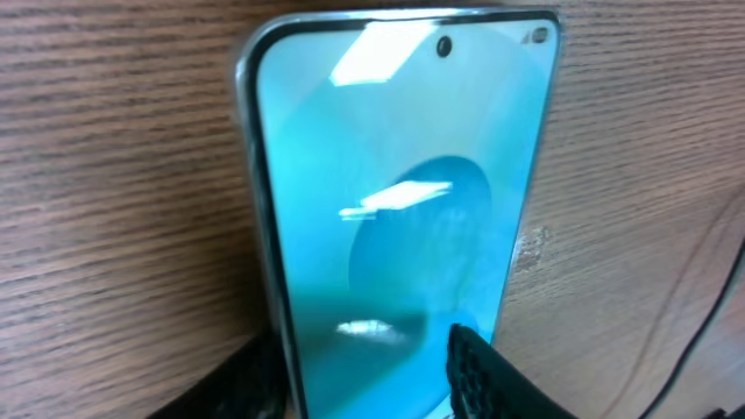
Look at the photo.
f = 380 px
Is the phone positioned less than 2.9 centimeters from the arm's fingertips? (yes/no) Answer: No
